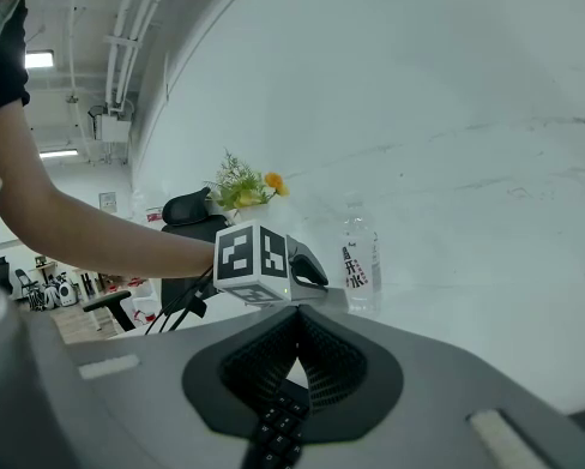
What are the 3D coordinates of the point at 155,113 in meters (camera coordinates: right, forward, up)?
(-1.442, 1.397, 1.220)

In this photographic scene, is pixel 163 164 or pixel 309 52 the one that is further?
pixel 163 164

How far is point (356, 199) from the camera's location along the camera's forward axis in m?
0.391

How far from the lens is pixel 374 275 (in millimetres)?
272

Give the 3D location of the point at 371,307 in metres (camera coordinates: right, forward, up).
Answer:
(0.132, 0.285, -0.127)

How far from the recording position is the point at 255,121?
21.23 inches

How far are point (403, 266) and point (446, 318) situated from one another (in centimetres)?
15.5

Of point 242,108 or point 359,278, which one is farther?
point 242,108

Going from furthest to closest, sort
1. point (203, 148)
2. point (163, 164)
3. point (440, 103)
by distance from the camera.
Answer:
point (163, 164)
point (203, 148)
point (440, 103)

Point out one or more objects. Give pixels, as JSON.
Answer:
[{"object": "clear water bottle", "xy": [359, 258]}]

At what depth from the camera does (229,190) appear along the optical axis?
1.277 ft

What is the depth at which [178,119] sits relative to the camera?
38.84 inches

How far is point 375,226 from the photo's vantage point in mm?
376

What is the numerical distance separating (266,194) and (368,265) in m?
0.255

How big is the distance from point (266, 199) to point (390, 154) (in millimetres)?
284

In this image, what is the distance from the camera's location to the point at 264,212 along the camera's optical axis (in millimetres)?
412

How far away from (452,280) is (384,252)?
0.156m

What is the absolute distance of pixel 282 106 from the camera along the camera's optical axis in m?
0.462
